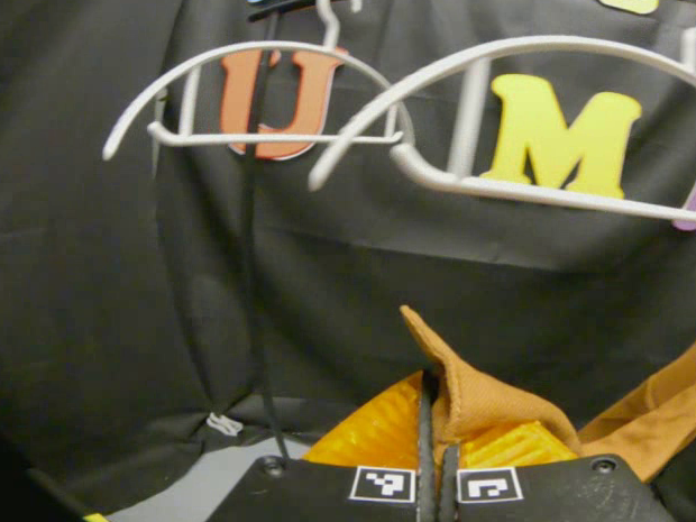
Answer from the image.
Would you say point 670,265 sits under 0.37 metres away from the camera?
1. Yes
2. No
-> 2.
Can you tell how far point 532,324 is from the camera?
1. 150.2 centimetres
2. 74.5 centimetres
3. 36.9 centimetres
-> 2.
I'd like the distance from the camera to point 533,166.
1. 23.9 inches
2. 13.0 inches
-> 1.
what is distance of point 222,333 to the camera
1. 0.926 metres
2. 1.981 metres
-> 1.
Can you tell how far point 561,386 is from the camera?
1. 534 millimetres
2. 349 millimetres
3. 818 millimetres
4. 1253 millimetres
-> 3.
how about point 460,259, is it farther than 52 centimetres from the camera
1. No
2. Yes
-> 2.
